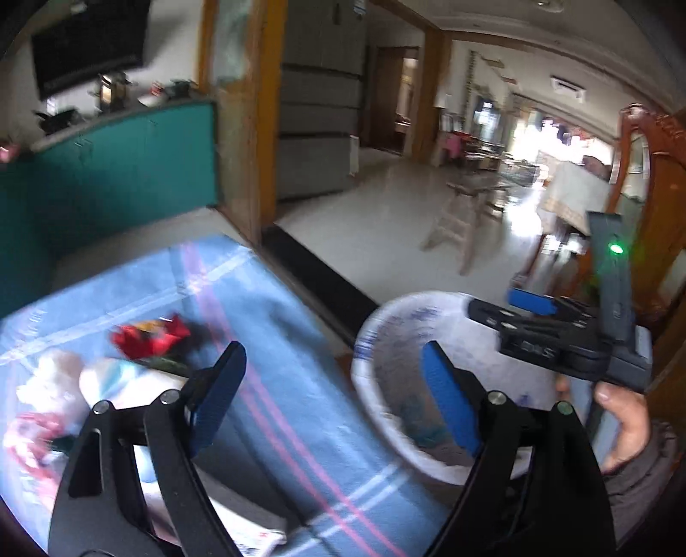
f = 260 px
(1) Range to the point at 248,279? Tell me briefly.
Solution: 12.7 inches from the camera.
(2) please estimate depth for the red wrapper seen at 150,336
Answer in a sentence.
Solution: It's 8.0 inches away.
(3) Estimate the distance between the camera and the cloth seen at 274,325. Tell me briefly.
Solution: Somewhere near 11.1 inches.
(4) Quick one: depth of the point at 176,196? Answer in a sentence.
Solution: Its depth is about 56.0 inches.
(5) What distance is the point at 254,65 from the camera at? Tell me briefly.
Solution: Estimated at 31.6 inches.
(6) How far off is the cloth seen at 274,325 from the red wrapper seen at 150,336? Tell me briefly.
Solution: About 5.3 inches, straight-line.
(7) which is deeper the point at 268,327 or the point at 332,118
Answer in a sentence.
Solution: I'd go with the point at 332,118.
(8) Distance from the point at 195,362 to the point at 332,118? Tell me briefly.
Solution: Around 73.3 inches.
